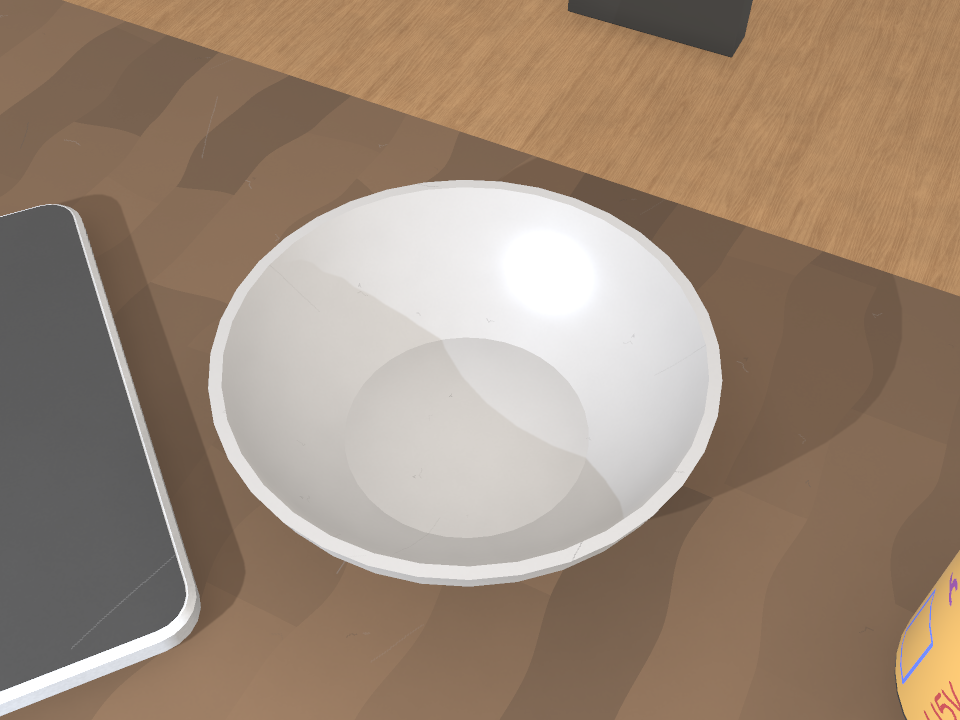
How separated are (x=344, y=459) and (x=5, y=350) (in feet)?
0.324

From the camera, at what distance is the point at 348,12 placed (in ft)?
6.268

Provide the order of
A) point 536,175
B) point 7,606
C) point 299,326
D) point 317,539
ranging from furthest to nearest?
1. point 536,175
2. point 299,326
3. point 7,606
4. point 317,539

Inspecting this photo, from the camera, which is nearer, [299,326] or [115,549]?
[115,549]

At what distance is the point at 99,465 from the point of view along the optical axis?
26.3 cm

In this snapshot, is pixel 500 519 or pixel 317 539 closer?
pixel 317 539

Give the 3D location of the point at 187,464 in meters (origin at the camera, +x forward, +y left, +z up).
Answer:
(0.273, 0.075, -0.027)

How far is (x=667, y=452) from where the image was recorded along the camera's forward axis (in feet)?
0.813

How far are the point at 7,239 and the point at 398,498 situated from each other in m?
0.146

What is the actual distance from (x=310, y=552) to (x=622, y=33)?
1753 millimetres

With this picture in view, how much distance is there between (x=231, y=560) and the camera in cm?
25.6

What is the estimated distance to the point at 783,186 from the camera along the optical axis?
1621 millimetres

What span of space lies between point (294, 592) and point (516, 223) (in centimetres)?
11.3

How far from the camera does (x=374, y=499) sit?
262mm

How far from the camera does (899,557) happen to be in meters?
0.257

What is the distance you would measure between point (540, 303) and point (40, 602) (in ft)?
0.475

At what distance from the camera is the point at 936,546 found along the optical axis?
259mm

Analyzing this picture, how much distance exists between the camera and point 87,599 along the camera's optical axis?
24.0cm

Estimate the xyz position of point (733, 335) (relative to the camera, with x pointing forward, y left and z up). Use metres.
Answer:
(0.301, -0.071, 0.007)

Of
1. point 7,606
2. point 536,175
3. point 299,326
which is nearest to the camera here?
point 7,606

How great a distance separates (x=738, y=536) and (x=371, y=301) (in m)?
0.113

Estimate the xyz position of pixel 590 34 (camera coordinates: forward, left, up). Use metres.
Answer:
(1.870, -0.193, 0.570)
